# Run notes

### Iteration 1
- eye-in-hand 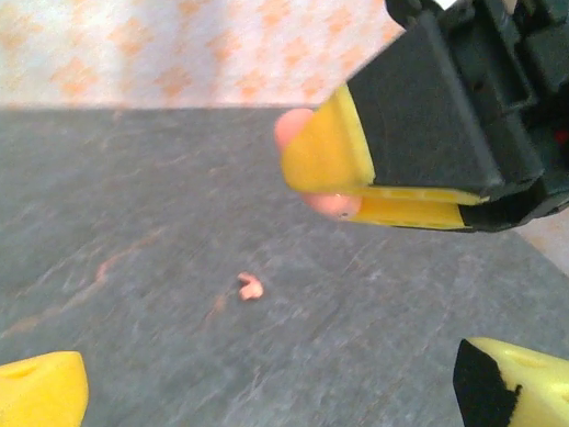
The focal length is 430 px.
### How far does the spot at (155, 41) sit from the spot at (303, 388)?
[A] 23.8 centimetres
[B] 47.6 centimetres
[B]


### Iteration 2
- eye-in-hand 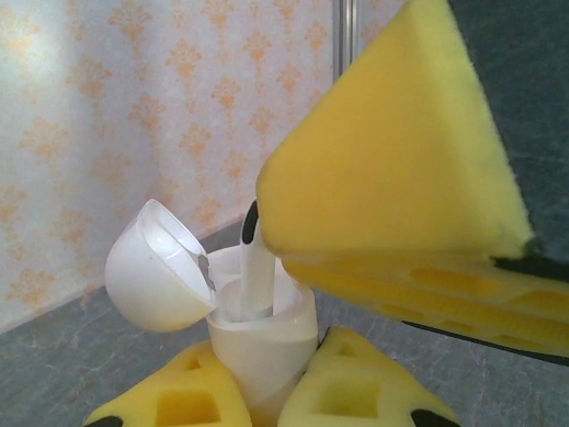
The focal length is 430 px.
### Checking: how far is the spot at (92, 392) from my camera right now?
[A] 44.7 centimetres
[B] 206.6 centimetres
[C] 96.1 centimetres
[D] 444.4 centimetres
[A]

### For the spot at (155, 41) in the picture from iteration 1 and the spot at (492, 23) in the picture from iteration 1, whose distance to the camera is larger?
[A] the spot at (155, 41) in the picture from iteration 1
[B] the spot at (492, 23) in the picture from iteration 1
[A]

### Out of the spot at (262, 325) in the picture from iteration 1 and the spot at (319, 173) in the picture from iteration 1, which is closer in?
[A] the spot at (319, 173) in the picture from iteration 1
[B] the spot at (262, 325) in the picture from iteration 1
[A]

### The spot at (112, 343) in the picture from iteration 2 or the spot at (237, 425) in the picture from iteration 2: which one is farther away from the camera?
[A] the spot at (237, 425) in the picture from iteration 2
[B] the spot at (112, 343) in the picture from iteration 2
[B]

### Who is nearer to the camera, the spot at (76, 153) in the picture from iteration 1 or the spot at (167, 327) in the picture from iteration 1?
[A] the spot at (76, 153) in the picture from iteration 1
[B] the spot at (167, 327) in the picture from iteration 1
[B]

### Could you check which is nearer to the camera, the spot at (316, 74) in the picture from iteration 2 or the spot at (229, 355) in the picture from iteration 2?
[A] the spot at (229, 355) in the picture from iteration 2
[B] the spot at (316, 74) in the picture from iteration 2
[A]

